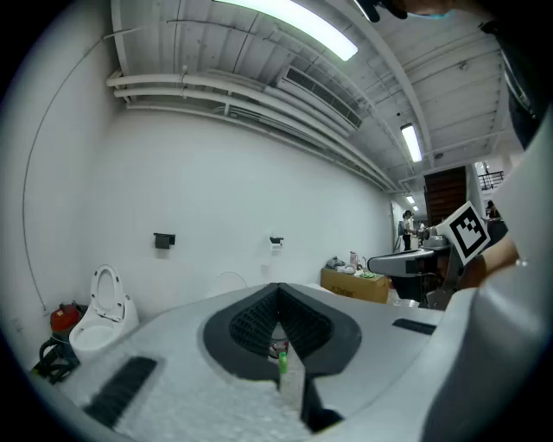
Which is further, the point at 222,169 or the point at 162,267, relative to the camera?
the point at 222,169

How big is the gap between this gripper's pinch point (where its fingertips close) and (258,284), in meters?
1.471

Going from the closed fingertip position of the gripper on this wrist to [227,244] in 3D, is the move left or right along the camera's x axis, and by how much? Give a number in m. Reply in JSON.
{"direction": "left", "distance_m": 0.512}

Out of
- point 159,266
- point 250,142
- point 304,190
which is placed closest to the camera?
point 159,266

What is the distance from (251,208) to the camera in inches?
57.19

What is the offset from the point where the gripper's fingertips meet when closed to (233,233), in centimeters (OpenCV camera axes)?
(-45.7, 8.6, 122.6)

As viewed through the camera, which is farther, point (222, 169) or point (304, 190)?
point (304, 190)

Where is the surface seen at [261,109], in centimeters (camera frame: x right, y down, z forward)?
(-17.5, -130.7, 125.4)

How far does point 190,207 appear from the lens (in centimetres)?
115.9

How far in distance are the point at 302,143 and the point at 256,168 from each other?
93.7cm

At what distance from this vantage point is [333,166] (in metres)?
2.249

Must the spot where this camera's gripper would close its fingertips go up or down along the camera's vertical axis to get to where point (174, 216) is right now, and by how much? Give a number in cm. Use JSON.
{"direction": "up", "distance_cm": 9.3}

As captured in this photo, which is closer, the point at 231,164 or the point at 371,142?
the point at 231,164

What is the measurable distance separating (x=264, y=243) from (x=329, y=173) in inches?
66.16

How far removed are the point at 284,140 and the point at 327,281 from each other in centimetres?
210.8

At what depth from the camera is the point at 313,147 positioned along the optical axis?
1.960 meters

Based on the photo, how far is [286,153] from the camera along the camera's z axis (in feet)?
5.794

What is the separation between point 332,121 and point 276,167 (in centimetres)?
102.7

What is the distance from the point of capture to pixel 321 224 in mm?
1920

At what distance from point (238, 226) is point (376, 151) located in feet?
10.078

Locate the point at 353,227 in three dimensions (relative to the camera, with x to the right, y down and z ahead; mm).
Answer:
(1509, 139, 2327)

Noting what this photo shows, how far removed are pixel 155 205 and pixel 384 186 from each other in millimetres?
4954

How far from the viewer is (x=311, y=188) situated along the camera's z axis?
1.899 meters

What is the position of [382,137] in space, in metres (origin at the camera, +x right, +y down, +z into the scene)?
(1.937, -1.517, 1.757)

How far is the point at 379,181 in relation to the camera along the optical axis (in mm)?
2914

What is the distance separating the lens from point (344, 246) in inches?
84.05

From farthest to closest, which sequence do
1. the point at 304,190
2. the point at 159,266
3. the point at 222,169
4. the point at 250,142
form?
1. the point at 304,190
2. the point at 250,142
3. the point at 222,169
4. the point at 159,266
